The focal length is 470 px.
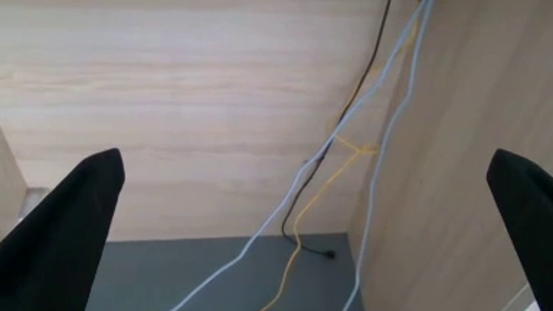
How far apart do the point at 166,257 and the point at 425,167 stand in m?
0.616

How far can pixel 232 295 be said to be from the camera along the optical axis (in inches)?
41.14

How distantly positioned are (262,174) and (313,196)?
0.435 feet

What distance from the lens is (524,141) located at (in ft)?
1.814

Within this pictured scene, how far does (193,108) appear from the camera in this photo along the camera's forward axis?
87.6cm

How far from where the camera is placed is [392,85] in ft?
2.853

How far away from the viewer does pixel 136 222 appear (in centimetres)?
107.4

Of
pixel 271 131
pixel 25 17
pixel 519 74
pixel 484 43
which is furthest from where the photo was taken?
pixel 271 131

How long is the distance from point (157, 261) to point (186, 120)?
374 mm

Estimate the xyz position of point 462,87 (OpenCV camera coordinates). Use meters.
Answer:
(0.255, -0.091, 0.675)

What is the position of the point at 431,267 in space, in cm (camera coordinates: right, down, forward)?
(24.5, 17.8, 76.2)

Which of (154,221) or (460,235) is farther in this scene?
(154,221)

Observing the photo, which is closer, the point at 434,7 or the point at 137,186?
the point at 434,7

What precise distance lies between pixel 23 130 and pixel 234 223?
1.555 feet

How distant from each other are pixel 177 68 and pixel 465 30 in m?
0.443

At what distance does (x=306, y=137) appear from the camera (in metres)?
0.953

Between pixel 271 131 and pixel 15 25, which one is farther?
pixel 271 131

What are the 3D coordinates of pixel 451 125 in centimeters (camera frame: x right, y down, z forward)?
(25.1, -4.0, 70.5)

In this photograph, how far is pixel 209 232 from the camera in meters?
1.127

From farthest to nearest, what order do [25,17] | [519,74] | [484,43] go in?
[25,17]
[484,43]
[519,74]

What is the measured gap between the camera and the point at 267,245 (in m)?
1.128

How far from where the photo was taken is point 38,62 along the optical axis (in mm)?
781

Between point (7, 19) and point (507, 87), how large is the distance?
0.689m
